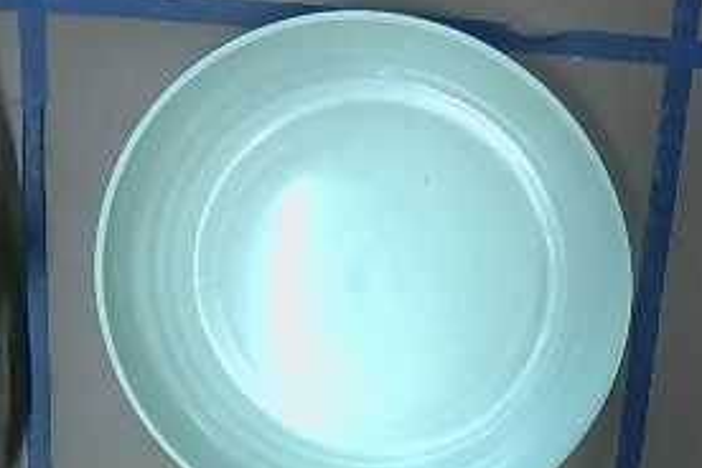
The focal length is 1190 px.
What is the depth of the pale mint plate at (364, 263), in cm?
43.7
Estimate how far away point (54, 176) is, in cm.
45.3
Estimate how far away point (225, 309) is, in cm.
45.9
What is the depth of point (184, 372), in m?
0.459
